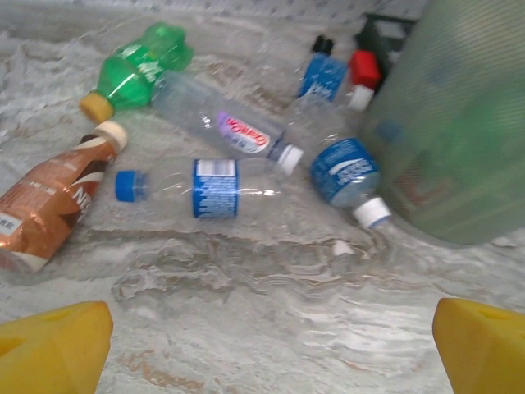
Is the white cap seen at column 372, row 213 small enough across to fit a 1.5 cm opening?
No

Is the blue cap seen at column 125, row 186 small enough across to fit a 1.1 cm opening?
No

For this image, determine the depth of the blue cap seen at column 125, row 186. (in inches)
Somewhere near 11.5 in.

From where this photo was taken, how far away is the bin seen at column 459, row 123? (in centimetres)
Looks like 25.5 cm.

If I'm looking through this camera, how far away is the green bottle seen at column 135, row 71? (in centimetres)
I'd estimate 34.7 cm.

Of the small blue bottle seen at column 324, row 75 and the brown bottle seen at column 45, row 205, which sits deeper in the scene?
It's the small blue bottle.

